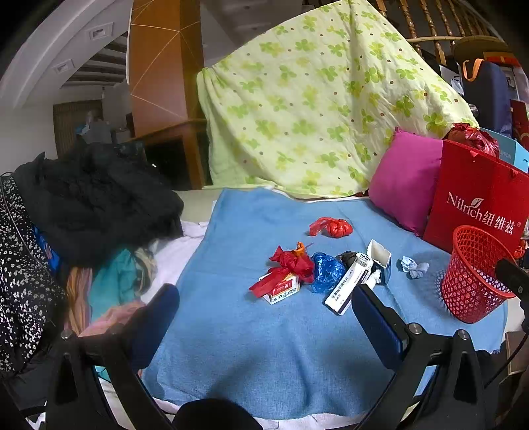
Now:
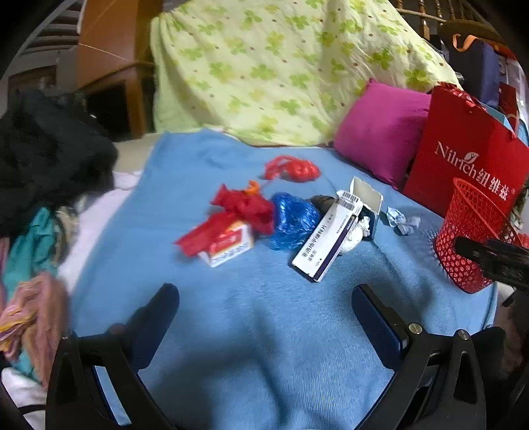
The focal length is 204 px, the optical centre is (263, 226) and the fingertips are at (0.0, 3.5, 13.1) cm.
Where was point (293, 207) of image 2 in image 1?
[327, 264]
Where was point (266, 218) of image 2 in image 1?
[309, 273]
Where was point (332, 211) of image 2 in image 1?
[352, 267]
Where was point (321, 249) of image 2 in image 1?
[344, 293]
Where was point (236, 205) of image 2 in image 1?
[289, 263]
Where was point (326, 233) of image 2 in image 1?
[348, 282]
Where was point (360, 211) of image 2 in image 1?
[371, 267]
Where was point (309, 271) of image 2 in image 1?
[335, 308]
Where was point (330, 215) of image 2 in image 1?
[351, 270]
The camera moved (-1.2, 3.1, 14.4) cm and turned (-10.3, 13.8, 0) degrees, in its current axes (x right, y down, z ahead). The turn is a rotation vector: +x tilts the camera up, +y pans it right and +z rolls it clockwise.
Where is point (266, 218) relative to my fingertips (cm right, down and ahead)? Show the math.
Match in image 1: (309, 273)
Lens distortion: too large to triangulate
Depth ~ 28.9 cm
Right of the camera = (x - centre x) * depth / focal length = (266 - 263) * 28.9 / 204 = 0.4 cm
Down from the camera = (y - centre y) * depth / focal length = (218 - 226) * 28.9 / 204 = -1.1 cm
From the fingertips = (right, down, depth) - fingertips = (0.4, -1.1, 28.9) - (0.0, 3.5, 13.1) = (0.4, -4.6, 15.8) cm
If I closed now, would that point be between the fingertips? no
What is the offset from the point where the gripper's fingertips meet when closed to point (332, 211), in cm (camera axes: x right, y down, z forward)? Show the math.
Match in image 1: (352, 267)
Lens distortion: too large to triangulate
Depth ~ 27.5 cm
Right of the camera ~ 9.7 cm
Down from the camera ~ -2.2 cm
From the fingertips = (right, down, depth) - fingertips = (9.7, -2.2, 27.5) - (0.0, 3.5, 13.1) = (9.7, -5.7, 14.4) cm
If I closed now, would that point be between the fingertips? no
